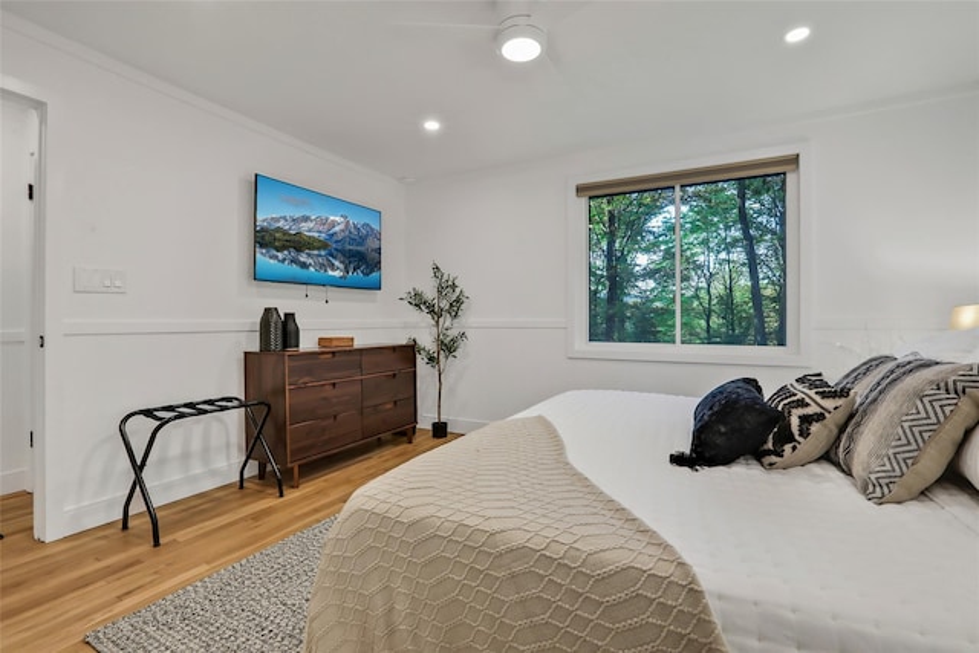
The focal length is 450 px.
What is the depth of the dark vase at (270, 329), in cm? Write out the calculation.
Edges: (270, 307), (270, 351)
Real span: about 29.2 cm
Apparent span = 351 - 307 = 44 px
Depth = focal length * real span / apparent span = 450 * 29.2 / 44 = 298.6 cm
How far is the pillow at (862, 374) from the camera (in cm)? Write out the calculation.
Edges: (839, 388), (888, 355)
Real span: about 22.6 cm
Apparent span = sqrt((888 - 839)^2 + (388 - 355)^2) = 59 px
Depth = focal length * real span / apparent span = 450 * 22.6 / 59 = 172.4 cm
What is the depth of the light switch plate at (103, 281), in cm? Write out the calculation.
Edges: (72, 279), (126, 281)
Real span: about 27.7 cm
Apparent span = sqrt((126 - 72)^2 + (281 - 279)^2) = 54 px
Depth = focal length * real span / apparent span = 450 * 27.7 / 54 = 230.8 cm
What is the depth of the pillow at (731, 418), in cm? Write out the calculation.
Edges: (670, 464), (765, 398)
Real span: about 34.5 cm
Apparent span = sqrt((765 - 670)^2 + (464 - 398)^2) = 116 px
Depth = focal length * real span / apparent span = 450 * 34.5 / 116 = 133.8 cm
